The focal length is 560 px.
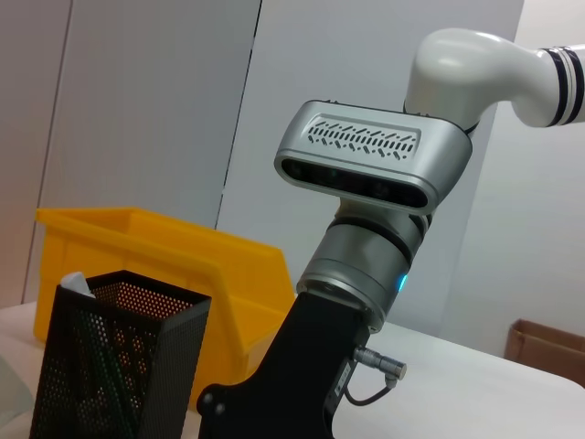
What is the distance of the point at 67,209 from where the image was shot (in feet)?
1.687

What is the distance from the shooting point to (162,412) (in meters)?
0.346

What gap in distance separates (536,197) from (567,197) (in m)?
0.121

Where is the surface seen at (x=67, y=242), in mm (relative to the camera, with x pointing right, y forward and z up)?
(-188, 481, -18)

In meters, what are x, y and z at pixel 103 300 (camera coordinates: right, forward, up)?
(-0.124, 0.381, -0.053)

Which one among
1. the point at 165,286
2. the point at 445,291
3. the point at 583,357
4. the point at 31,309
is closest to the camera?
the point at 165,286

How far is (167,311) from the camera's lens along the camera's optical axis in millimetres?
386

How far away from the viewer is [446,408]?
0.560 metres

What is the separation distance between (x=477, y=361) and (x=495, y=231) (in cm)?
192.1

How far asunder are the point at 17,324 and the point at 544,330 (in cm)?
241.4

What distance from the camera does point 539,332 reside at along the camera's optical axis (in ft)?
8.139

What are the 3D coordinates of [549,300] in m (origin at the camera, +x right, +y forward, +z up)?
(1.161, 2.475, -0.345)

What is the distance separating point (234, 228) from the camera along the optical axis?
3.134ft

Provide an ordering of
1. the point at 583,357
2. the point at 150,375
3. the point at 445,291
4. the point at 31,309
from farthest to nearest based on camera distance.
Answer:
the point at 583,357 → the point at 445,291 → the point at 31,309 → the point at 150,375

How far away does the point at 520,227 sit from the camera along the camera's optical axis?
249.0 centimetres

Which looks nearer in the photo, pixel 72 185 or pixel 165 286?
pixel 165 286

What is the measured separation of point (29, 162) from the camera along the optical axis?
0.558m

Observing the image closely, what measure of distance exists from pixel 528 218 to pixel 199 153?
6.631 ft

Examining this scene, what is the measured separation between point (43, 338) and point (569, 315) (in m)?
2.449

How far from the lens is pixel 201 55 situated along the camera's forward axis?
0.798 metres

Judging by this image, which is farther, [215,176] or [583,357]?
[583,357]

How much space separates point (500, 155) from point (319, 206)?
1.847 meters

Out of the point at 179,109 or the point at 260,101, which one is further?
the point at 260,101
